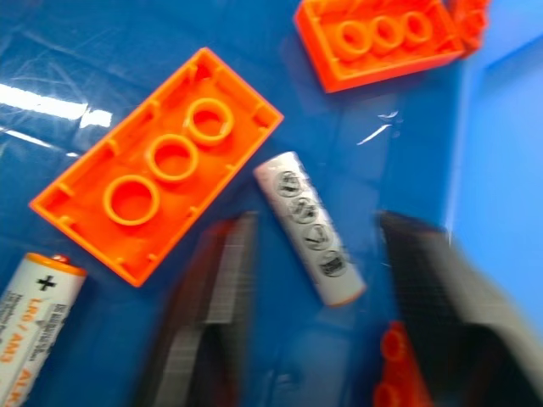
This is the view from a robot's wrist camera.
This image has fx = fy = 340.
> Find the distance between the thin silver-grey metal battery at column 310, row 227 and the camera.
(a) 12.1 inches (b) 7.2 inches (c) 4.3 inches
(c)
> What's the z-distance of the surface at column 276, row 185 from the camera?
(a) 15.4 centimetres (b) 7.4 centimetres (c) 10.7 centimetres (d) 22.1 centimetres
(c)
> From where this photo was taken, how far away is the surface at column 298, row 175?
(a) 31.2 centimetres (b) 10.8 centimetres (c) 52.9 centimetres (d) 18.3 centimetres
(b)
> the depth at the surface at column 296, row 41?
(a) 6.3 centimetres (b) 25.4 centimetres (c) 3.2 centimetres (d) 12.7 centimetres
(d)
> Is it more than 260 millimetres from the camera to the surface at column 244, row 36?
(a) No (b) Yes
(a)
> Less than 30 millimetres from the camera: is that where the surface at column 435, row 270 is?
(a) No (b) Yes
(a)
